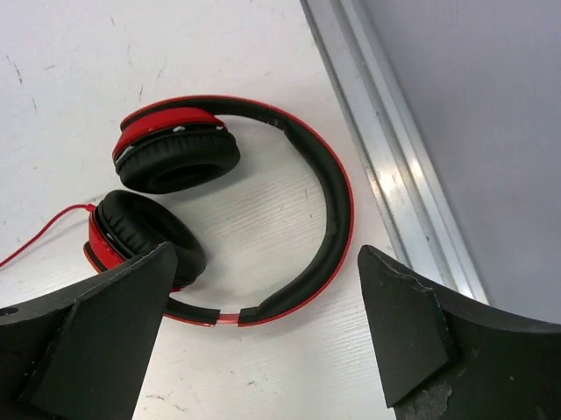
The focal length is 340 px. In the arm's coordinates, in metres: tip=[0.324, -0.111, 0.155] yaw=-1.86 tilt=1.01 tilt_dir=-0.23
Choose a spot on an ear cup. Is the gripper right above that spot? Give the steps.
Ear cup: pixel (137, 223)
Where the gripper would land: (291, 255)
Error right in the picture: about -0.096 m
Error up in the picture: about 0.020 m
Picture right, in the arm's axes = (cos(yaw), sin(yaw)) = (cos(-1.86), sin(-1.86)) = (-0.285, -0.958)
Picture up, in the arm's axes = (-sin(yaw), cos(yaw)) = (0.958, -0.285)
Move = error right * picture right + error up * picture up = -0.096 * (-0.285, -0.958) + 0.020 * (0.958, -0.285) = (0.047, 0.086) m
Goal = tip + move = (0.324, -0.111) + (0.047, 0.086) = (0.371, -0.025) m
Distance to move = sqrt(0.047^2 + 0.086^2) = 0.098 m
Lined up (within 0.02 m)? 0.098 >= 0.02, so no
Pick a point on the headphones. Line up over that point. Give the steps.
Headphones: pixel (173, 146)
Where the gripper would land: (291, 255)
Error right in the picture: about -0.070 m
Error up in the picture: about 0.069 m
Picture right, in the arm's axes = (cos(yaw), sin(yaw)) = (cos(-1.86), sin(-1.86)) = (-0.285, -0.958)
Picture up, in the arm's axes = (-sin(yaw), cos(yaw)) = (0.958, -0.285)
Move = error right * picture right + error up * picture up = -0.070 * (-0.285, -0.958) + 0.069 * (0.958, -0.285) = (0.086, 0.047) m
Goal = tip + move = (0.324, -0.111) + (0.086, 0.047) = (0.410, -0.064) m
Distance to move = sqrt(0.086^2 + 0.047^2) = 0.098 m
Lined up before moving (within 0.02 m)? 0.098 >= 0.02, so no
